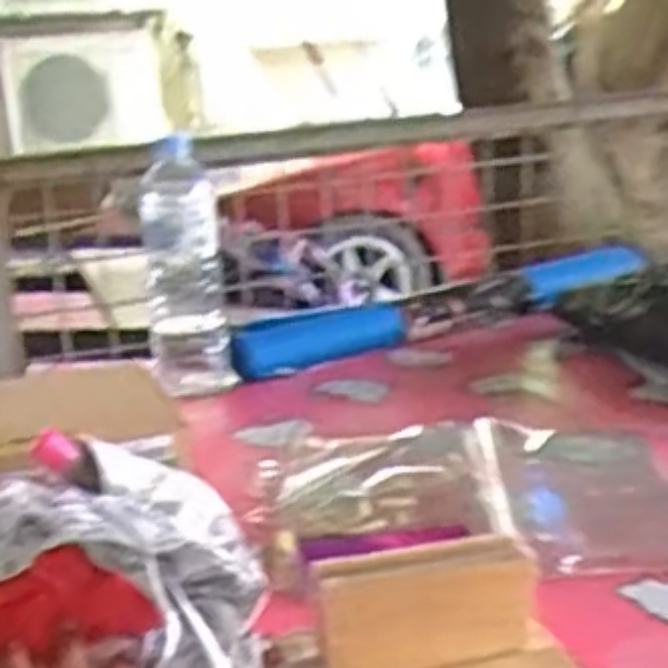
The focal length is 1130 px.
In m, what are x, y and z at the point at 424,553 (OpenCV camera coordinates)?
(0.053, 0.128, 0.654)

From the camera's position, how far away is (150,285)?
1.211 m

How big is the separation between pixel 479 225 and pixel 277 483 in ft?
2.471

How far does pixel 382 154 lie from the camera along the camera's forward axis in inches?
58.61

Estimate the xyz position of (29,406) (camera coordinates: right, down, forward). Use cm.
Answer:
(-29.8, 7.1, 108.7)

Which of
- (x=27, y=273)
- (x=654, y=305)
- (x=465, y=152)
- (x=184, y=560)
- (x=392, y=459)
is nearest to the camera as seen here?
(x=184, y=560)

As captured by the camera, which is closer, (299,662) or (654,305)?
(299,662)

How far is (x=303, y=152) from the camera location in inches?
55.88

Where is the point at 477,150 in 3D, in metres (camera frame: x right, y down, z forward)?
(0.185, -0.238, 1.512)

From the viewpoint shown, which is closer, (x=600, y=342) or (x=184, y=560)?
(x=184, y=560)

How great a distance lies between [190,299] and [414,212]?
0.439 m

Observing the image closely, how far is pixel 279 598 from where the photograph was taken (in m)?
0.762

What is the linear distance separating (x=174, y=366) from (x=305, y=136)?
0.381 metres

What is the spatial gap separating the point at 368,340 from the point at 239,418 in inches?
7.92

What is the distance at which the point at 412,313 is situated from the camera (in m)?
1.322

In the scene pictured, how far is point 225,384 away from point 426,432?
26.4 centimetres

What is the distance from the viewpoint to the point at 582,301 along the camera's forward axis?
1.284m

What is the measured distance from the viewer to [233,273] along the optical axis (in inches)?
53.79

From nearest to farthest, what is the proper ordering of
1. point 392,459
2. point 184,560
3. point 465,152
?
point 184,560 → point 392,459 → point 465,152

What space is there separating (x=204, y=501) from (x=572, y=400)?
0.528m

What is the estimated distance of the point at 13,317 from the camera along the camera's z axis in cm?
136.3

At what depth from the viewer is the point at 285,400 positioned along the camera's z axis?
1.213 metres

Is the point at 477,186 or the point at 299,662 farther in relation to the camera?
the point at 477,186
